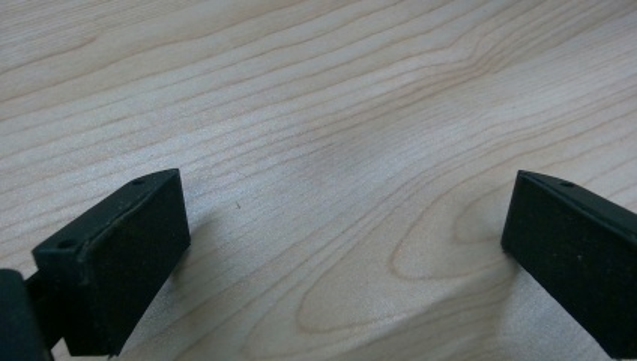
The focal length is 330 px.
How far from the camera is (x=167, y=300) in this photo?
0.09 metres

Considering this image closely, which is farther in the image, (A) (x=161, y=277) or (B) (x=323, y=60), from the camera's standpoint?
(B) (x=323, y=60)

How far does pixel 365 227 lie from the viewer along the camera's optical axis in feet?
0.32

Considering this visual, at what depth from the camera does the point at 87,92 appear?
11.7 cm

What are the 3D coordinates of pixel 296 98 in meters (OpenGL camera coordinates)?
(-0.008, 0.029, -0.116)

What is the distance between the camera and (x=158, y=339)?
85mm

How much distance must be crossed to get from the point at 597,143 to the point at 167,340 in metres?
0.15

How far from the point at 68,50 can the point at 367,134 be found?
0.391ft

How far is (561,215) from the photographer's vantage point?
2.46 inches

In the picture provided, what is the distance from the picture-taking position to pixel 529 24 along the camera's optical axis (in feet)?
0.43

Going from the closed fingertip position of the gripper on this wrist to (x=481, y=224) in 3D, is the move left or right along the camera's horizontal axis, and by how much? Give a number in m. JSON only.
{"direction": "right", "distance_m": 0.039}

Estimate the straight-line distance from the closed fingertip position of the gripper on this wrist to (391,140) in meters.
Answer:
0.02

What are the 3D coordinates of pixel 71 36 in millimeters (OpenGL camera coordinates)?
(-97, 57, -128)

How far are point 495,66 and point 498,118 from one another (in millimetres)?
24

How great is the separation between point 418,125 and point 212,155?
70 millimetres

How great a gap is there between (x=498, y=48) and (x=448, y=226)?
0.08m

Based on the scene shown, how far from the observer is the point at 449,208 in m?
0.10

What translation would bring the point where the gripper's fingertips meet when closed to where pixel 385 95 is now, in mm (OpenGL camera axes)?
(14, 33, -6)

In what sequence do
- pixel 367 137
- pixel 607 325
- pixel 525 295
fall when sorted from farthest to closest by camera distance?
pixel 367 137 > pixel 525 295 > pixel 607 325

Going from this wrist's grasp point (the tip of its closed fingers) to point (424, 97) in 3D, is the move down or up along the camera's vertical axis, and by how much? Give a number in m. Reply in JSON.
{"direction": "up", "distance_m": 0.032}

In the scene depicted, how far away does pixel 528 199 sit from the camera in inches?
2.78

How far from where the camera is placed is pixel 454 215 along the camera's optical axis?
9.9cm

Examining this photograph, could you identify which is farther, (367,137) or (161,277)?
(367,137)

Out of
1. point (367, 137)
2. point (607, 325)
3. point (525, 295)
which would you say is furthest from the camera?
point (367, 137)

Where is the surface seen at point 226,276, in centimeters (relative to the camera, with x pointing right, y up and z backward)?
(-2.6, -2.7, -9.2)

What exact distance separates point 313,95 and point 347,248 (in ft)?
0.18
